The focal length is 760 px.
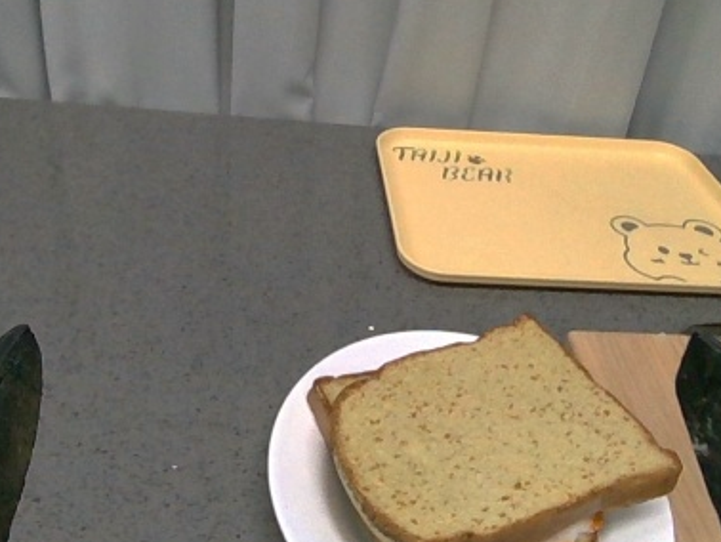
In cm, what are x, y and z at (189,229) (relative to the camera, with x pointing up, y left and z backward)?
(3.2, 13.4, -59.0)

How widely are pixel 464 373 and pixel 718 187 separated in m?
0.432

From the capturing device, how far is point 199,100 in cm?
74.7

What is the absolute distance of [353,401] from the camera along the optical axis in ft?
1.266

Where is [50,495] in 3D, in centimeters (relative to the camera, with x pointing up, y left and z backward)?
(-11.5, 15.9, -38.5)

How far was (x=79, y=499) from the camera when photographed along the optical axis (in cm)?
38.5

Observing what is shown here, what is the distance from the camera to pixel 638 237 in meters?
0.654

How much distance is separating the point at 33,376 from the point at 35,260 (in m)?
0.483

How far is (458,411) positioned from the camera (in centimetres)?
38.3

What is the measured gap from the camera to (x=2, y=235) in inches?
21.86

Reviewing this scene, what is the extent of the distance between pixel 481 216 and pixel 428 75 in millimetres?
167

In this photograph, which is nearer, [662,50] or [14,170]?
[14,170]

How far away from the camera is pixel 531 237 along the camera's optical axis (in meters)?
0.635

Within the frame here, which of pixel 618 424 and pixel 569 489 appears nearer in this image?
pixel 569 489

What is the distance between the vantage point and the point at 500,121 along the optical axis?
0.771 metres

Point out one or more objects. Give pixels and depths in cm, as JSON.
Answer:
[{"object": "plate", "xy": [311, 510], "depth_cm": 37.0}]

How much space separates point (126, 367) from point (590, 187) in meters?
0.449

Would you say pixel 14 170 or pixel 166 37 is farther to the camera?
pixel 166 37
